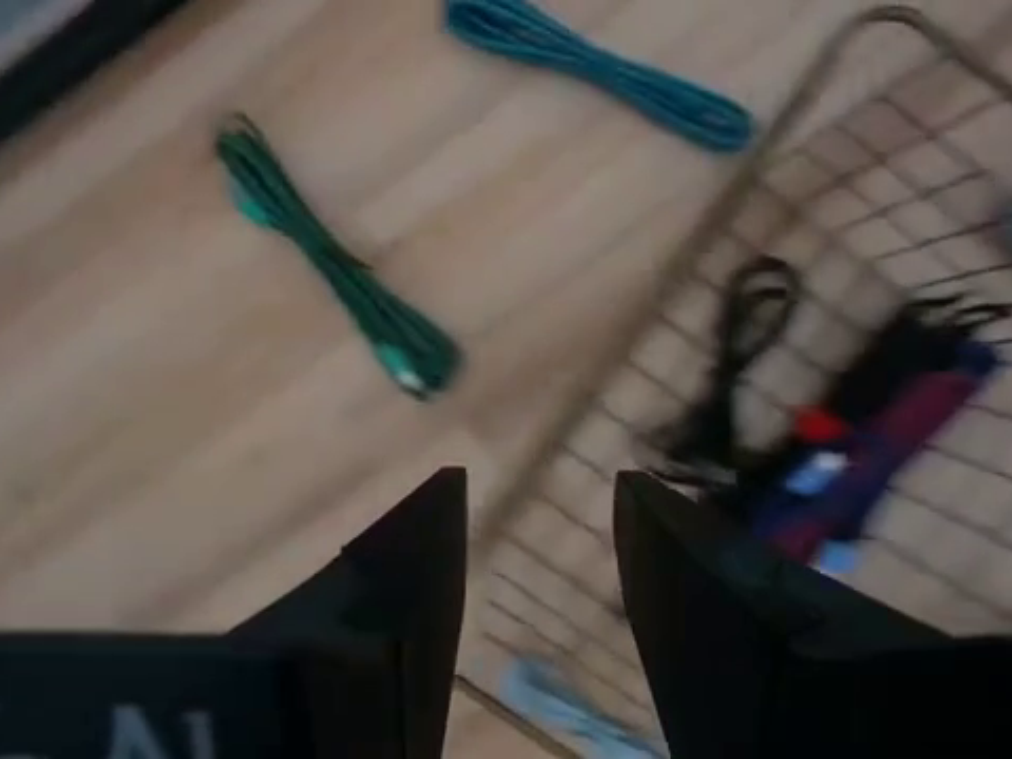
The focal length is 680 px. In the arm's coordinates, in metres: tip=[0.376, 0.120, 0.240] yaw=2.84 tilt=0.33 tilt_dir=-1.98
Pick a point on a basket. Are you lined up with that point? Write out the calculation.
Basket: at (1004, 551)
Going straight down, the gripper lands at: (492, 411)
Offset right in the picture ≈ 0.279 m
Offset up in the picture ≈ -0.078 m
Picture right, in the arm's axes = (cos(yaw), sin(yaw)) = (cos(2.84), sin(2.84)) = (-0.955, 0.297)
Picture up, in the arm's axes = (-sin(yaw), cos(yaw)) = (-0.297, -0.955)
Move = offset right × picture right + offset up × picture up = 0.279 × (-0.955, 0.297) + (-0.078) × (-0.297, -0.955) = (-0.243, 0.157) m
Target = tip + move = (0.376, 0.120) + (-0.243, 0.157) = (0.133, 0.277) m
Length of the move = √((-0.243)² + 0.157²) = 0.289 m
Lined up (within 0.02 m)? 0.289 ≥ 0.02, so no
